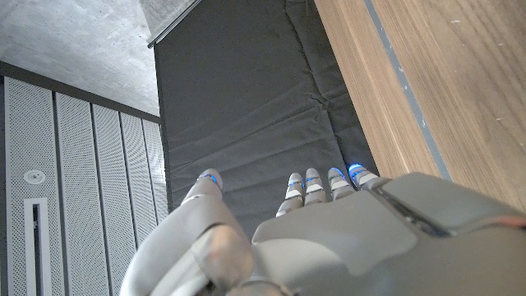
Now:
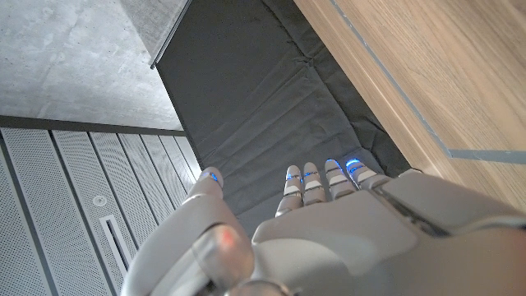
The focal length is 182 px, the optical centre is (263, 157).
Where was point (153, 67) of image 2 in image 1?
[150, 47]
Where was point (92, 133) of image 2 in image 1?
[59, 95]
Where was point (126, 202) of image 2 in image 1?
[71, 187]
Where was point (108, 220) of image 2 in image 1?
[36, 204]
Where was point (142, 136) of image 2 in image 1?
[122, 114]
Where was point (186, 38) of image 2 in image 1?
[194, 27]
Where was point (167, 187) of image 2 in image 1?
[131, 179]
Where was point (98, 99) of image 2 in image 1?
[76, 59]
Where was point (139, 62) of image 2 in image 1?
[135, 35]
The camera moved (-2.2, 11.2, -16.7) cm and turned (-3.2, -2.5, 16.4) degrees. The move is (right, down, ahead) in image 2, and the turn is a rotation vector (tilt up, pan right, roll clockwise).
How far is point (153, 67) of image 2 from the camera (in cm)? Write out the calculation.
Match in image 1: (150, 47)
Lens distortion: small, but non-square pixels can throw off triangulation
Depth: about 132.4 cm
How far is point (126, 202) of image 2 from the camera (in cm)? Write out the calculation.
Match in image 1: (71, 187)
Lens distortion: small
Without the rotation = (71, 187) rotated by (3.2, 2.5, -16.4) degrees = (103, 225)
Disparity in x = 103 - 126 = -23 px
Pixels from centre = 103 - 263 = -160 px
Depth = (focal length * move right - pixels from centre * move ahead) / disparity = (182 * (-2.2) - (-160) * (-16.7)) / (-23) = (-400.4 - 2672) / (-23) = -3072.4 / (-23) = 133.6 cm
